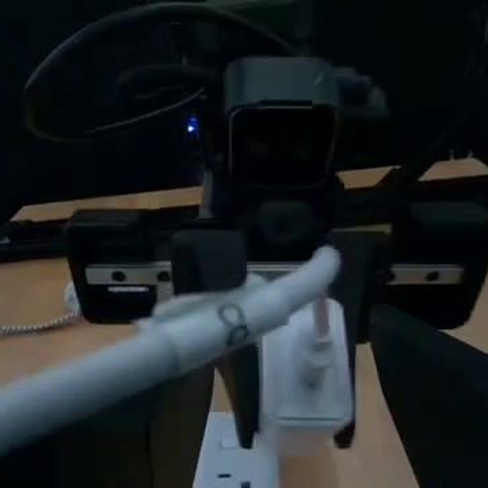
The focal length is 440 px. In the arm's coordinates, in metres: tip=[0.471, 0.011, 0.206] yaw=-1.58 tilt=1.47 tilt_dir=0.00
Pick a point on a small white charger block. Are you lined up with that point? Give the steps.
Small white charger block: pixel (305, 415)
Where the gripper would land if lowered vertically: (292, 352)
Gap right in the image ≈ 0.002 m
Gap up in the image ≈ -0.009 m
Image right, in the arm's axes = (cos(yaw), sin(yaw)) = (cos(-1.58), sin(-1.58)) = (-0.009, -1.000)
Image up, in the arm's axes = (-sin(yaw), cos(yaw)) = (1.000, -0.009)
Move = gap right × image right + gap up × image up = 0.002 × (-0.009, -1.000) + (-0.009) × (1.000, -0.009) = (-0.009, -0.002) m
Target = tip + move = (0.471, 0.011) + (-0.009, -0.002) = (0.462, 0.009) m
Distance to move = √((-0.009)² + (-0.002)²) = 0.009 m
Lined up (within 0.02 m)? 0.009 < 0.02, so yes
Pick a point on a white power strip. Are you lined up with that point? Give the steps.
White power strip: pixel (233, 466)
Where the gripper would land if lowered vertically: (292, 352)
Gap right in the image ≈ -0.035 m
Gap up in the image ≈ 0.082 m (measured in the arm's xy plane; from this camera angle, the point appears below the landing spot)
Image right, in the arm's axes = (cos(yaw), sin(yaw)) = (cos(-1.58), sin(-1.58)) = (-0.009, -1.000)
Image up, in the arm's axes = (-sin(yaw), cos(yaw)) = (1.000, -0.009)
Move = gap right × image right + gap up × image up = -0.035 × (-0.009, -1.000) + 0.082 × (1.000, -0.009) = (0.082, 0.034) m
Target = tip + move = (0.471, 0.011) + (0.082, 0.034) = (0.553, 0.045) m
Distance to move = √(0.082² + 0.034²) = 0.089 m
Lined up (within 0.02 m)? 0.089 ≥ 0.02, so no
